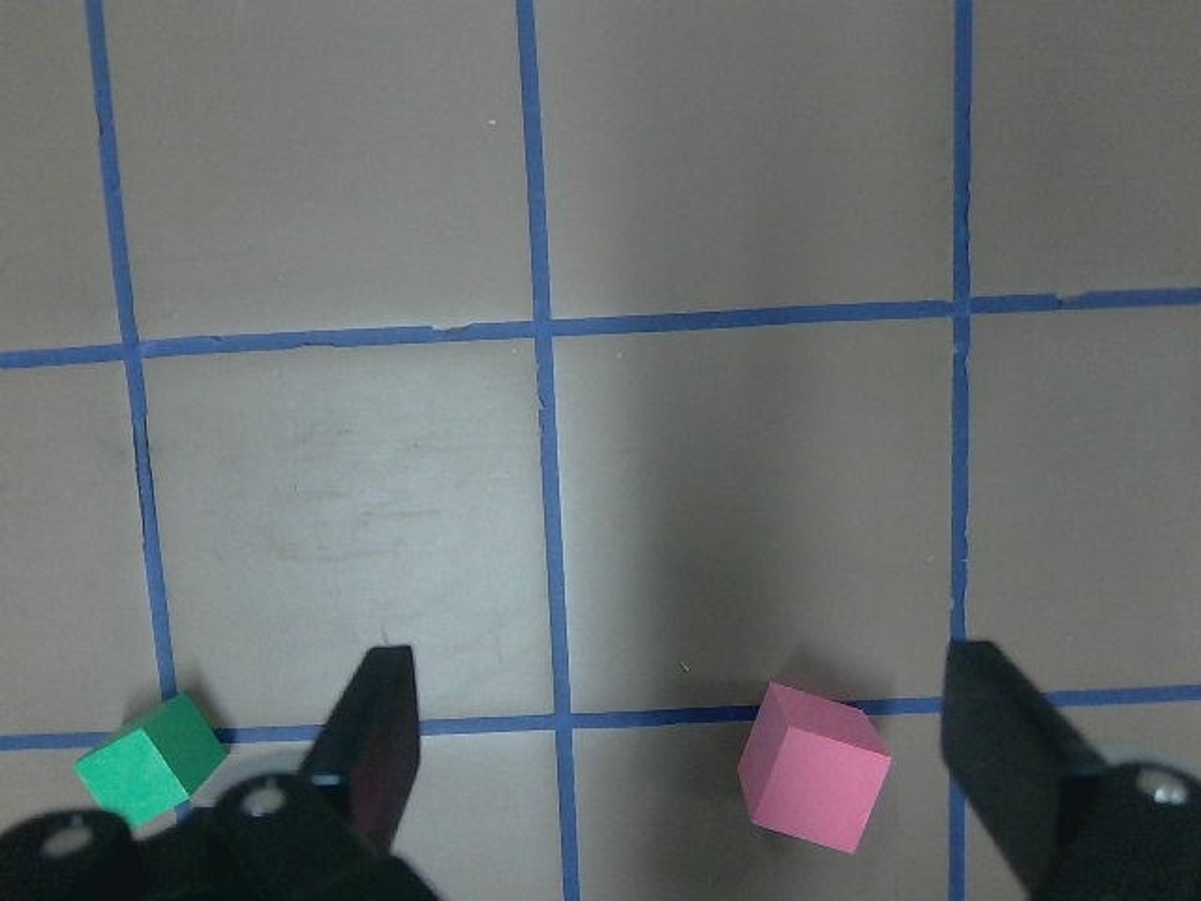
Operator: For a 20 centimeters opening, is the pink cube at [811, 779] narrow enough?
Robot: Yes
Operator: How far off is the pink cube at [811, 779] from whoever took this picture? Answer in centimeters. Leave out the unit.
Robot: 47.0
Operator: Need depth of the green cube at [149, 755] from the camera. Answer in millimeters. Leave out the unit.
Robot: 492
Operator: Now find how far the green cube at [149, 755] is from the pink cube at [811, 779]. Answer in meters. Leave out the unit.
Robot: 0.368
